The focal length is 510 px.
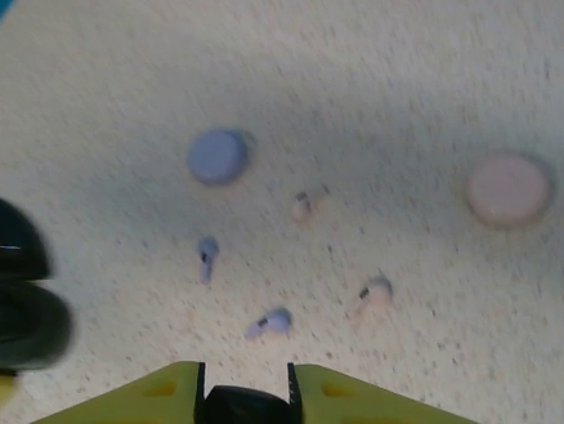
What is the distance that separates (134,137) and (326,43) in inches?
7.67

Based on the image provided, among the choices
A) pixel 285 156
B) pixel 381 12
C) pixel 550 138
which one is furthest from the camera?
pixel 381 12

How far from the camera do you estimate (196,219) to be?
41.2 centimetres

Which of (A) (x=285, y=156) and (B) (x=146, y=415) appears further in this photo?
(A) (x=285, y=156)

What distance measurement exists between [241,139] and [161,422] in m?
0.371

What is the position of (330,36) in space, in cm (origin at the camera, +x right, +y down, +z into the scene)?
(4.2, -15.4, 44.4)

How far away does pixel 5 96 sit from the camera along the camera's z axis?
546 millimetres

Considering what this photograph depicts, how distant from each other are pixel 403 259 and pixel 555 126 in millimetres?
139

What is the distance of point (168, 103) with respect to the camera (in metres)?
0.469

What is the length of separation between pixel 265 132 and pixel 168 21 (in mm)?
190

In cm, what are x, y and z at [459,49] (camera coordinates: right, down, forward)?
(13.8, -12.7, 40.2)

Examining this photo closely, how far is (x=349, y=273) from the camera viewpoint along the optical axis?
1.179 ft

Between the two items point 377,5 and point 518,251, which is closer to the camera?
point 518,251

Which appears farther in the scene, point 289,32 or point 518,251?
point 289,32

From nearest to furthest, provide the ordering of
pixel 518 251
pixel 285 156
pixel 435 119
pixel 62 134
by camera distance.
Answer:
pixel 518 251 → pixel 435 119 → pixel 285 156 → pixel 62 134

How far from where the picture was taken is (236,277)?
382 millimetres

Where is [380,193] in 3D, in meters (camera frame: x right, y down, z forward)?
(0.071, -0.013, 0.375)

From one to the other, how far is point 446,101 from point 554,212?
0.364 ft

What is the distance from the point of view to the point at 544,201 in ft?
1.079

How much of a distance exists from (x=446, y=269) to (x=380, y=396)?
28.2 cm

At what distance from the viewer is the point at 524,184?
0.331 metres

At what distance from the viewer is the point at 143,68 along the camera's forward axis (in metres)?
0.496

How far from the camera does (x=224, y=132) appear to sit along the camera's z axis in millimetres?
414
